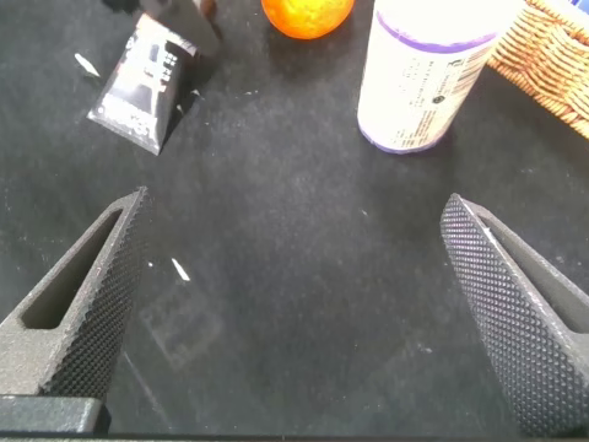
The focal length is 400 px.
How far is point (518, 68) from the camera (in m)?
0.27
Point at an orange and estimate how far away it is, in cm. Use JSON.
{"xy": [314, 23], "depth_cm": 29.2}
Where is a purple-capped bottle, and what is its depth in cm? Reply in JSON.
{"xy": [435, 36], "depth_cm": 17.8}
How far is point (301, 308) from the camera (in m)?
0.26
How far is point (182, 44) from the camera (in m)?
0.30
